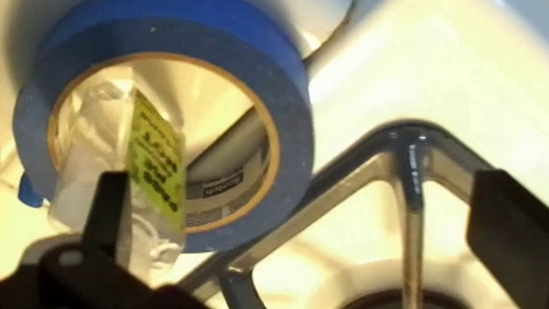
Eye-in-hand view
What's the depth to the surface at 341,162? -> 262 millimetres
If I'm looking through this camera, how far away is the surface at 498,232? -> 155 millimetres
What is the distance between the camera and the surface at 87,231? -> 124 millimetres
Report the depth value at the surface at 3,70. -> 226 millimetres
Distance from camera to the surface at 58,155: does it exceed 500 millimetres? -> no
